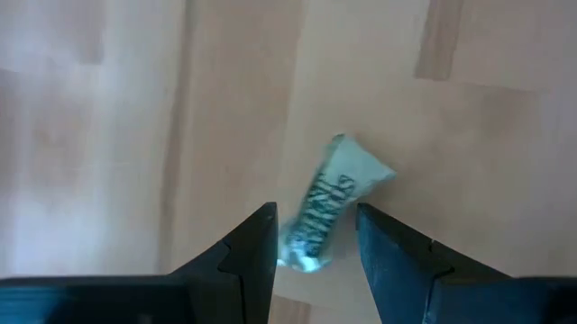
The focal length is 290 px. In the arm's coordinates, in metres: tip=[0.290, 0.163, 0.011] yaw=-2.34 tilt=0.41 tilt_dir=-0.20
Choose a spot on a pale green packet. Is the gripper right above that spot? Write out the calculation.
Pale green packet: at (352, 171)
Spot straight below the gripper: (318, 215)
Offset right in the image ≈ 0.012 m
Offset up in the image ≈ 0.016 m
Image right, in the arm's axes = (cos(yaw), sin(yaw)) = (cos(-2.34), sin(-2.34)) = (-0.696, -0.718)
Image up, in the arm's axes = (-sin(yaw), cos(yaw)) = (0.718, -0.696)
Move = offset right · image right + offset up · image up = 0.012 · (-0.696, -0.718) + 0.016 · (0.718, -0.696) = (0.003, -0.020) m
Goal = tip + move = (0.290, 0.163) + (0.003, -0.020) = (0.293, 0.143) m
Length of the move = √(0.003² + (-0.020)²) = 0.02022 m
Lined up (within 0.02 m)? 0.02022 ≥ 0.02, so no
